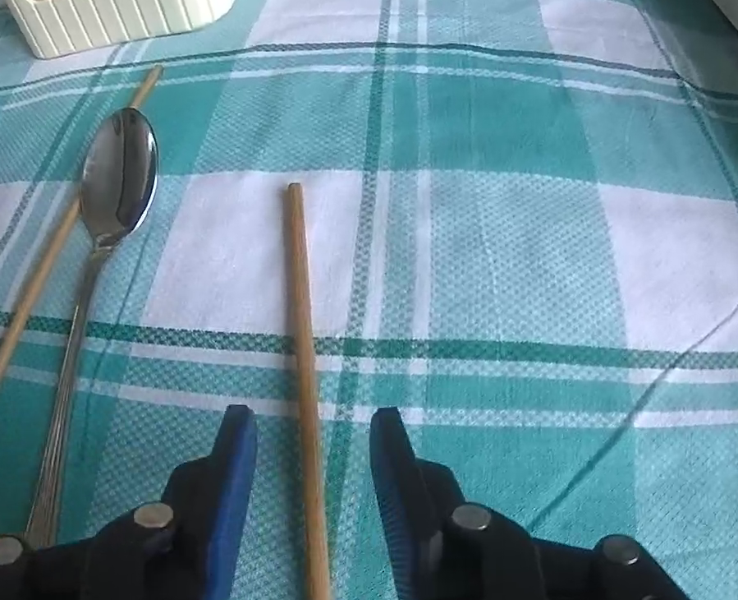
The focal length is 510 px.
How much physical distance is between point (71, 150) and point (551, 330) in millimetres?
246

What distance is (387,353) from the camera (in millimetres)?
168

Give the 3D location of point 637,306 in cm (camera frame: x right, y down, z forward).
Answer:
(10.2, 0.3, 17.2)

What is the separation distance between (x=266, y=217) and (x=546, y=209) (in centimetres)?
11.4

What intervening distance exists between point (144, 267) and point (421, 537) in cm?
15.7

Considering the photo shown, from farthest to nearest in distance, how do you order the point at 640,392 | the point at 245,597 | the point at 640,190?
1. the point at 640,190
2. the point at 640,392
3. the point at 245,597

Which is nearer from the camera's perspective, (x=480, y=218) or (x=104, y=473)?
(x=104, y=473)

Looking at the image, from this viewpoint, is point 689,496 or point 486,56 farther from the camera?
point 486,56

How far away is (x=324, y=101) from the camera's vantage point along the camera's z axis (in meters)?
0.230

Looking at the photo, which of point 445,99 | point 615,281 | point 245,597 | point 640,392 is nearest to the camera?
point 245,597

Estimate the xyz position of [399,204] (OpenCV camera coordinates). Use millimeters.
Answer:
(12, -38, 198)

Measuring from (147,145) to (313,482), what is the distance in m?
0.154

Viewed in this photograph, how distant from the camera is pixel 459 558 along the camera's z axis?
7.5 cm

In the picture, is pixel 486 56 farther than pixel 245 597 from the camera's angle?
Yes

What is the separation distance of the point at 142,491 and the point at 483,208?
163 mm

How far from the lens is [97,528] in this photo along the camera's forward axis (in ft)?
0.451

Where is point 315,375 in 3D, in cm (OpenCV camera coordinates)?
(-1.7, 2.5, 16.5)

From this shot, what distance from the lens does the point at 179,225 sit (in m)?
0.197

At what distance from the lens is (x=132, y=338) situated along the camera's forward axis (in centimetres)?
17.2

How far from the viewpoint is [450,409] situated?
158mm

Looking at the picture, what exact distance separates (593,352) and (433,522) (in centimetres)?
11.1

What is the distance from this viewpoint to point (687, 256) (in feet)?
0.596

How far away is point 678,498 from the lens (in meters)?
0.137
